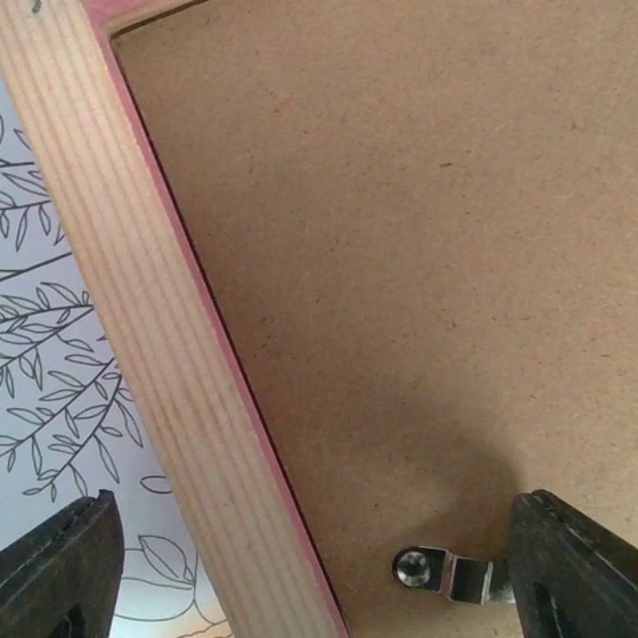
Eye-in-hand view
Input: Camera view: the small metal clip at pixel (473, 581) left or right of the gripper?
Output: Right
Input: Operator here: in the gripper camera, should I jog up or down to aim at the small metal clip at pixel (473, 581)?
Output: Down
